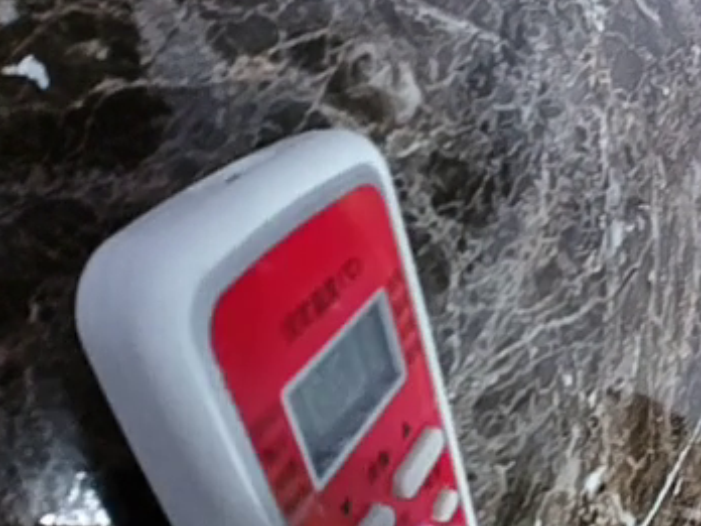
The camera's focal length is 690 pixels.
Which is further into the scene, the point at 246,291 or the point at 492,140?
point at 492,140

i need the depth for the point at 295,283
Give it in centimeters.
8.5

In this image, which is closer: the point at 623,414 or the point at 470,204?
point at 470,204

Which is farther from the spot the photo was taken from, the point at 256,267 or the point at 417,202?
point at 417,202

